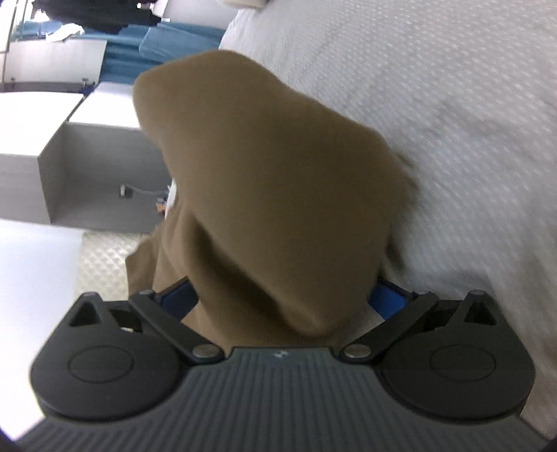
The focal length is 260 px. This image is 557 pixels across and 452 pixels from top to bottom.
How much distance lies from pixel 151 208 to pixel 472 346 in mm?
1841

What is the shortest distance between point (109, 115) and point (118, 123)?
165 millimetres

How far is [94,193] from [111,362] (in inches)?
76.33

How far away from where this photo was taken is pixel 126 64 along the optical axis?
175.7 cm

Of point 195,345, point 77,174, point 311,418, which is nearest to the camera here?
point 311,418

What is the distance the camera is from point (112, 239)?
1.270m

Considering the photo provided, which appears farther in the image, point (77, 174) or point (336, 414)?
point (77, 174)

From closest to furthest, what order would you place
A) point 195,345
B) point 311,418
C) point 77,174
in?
point 311,418
point 195,345
point 77,174

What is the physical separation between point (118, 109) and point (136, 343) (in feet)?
6.937

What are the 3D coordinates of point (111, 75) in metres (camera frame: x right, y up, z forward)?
(-1.643, 1.370, 1.777)

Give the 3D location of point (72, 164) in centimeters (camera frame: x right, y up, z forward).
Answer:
(-149.1, 38.8, 134.8)

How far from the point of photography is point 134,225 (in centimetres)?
144.8

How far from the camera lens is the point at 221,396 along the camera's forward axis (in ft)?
0.141

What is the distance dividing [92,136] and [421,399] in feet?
6.372

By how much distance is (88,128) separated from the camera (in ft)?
4.220

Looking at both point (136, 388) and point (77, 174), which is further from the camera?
point (77, 174)

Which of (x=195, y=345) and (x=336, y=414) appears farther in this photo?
(x=195, y=345)

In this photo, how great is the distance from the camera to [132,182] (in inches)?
65.40

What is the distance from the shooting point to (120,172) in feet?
5.195

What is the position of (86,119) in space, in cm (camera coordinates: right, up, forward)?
(-133.8, 68.1, 127.6)

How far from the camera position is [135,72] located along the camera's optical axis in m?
1.863

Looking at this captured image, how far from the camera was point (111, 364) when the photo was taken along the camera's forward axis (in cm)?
4.4

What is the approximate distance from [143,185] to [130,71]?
1215 millimetres
